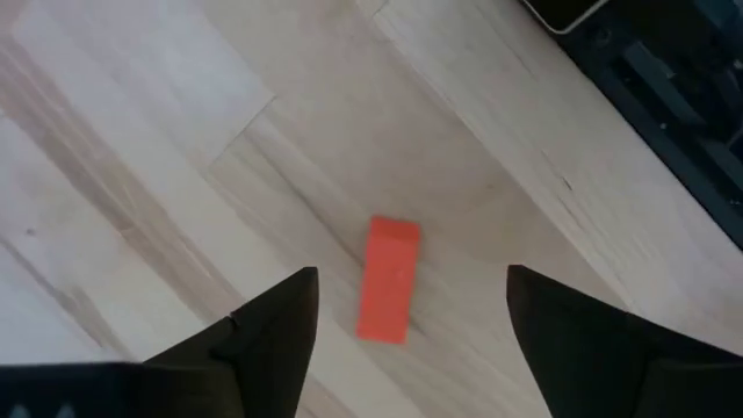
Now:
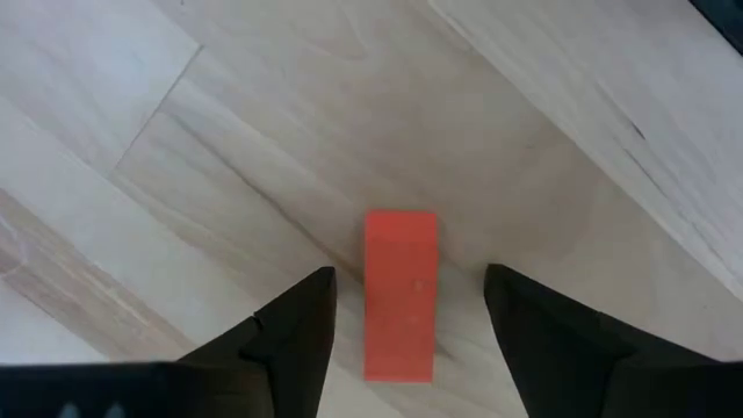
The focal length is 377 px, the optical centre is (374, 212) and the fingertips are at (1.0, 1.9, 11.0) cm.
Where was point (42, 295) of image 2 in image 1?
[145, 249]
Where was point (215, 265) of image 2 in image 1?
[264, 242]
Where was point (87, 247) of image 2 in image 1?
[179, 218]
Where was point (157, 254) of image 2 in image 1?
[227, 229]
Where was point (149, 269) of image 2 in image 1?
[219, 239]
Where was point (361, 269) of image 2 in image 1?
[362, 258]
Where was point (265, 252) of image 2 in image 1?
[299, 239]
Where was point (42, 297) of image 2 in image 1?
[144, 250]
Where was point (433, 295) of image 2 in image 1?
[410, 282]
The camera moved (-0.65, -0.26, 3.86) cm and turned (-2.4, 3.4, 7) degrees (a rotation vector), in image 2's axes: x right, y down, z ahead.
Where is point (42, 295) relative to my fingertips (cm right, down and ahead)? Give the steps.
Match in image 1: (145, 249)
Lens distortion: small
Corrected for the turn = (145, 249) rotated by (2.4, -3.4, -7) degrees = (120, 264)
Parallax in x = 120 - 42 = 78 px
Pixels from centre = 120 - 374 = -254 px
Depth = (focal length * move right - pixels from centre * move ahead) / parallax = (377 * (-0.65) - (-254) * 3.86) / 78 = (-245.05 - (-980.44)) / 78 = 735.39 / 78 = 9.4 cm
Right of the camera = (x - centre x) * depth / focal length = (42 - 374) * 9.4 / 377 = -8.3 cm
Down from the camera = (y - centre y) * depth / focal length = (295 - 212) * 9.4 / 377 = 2.1 cm
Offset = (right, down, depth) - fingertips = (-8.3, 2.1, 9.4) - (1.0, 1.9, 11.0) = (-9.3, 0.2, -1.6) cm
Between the fingers? no
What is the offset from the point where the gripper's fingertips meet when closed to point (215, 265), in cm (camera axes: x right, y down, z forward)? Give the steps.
Match in image 1: (264, 242)
Lens distortion: small
Corrected for the turn = (264, 242) rotated by (2.4, -3.4, -7) degrees = (243, 241)
Parallax in x = 243 - 215 = 28 px
Pixels from centre = 243 - 374 = -131 px
Depth = (focal length * move right - pixels from centre * move ahead) / parallax = (377 * (-0.65) - (-131) * 3.86) / 28 = (-245.05 - (-505.66)) / 28 = 260.61 / 28 = 9.3 cm
Right of the camera = (x - centre x) * depth / focal length = (215 - 374) * 9.3 / 377 = -3.9 cm
Down from the camera = (y - centre y) * depth / focal length = (265 - 212) * 9.3 / 377 = 1.3 cm
Offset = (right, down, depth) - fingertips = (-3.9, 1.3, 9.3) - (1.0, 1.9, 11.0) = (-4.9, -0.6, -1.7) cm
Between the fingers? maybe
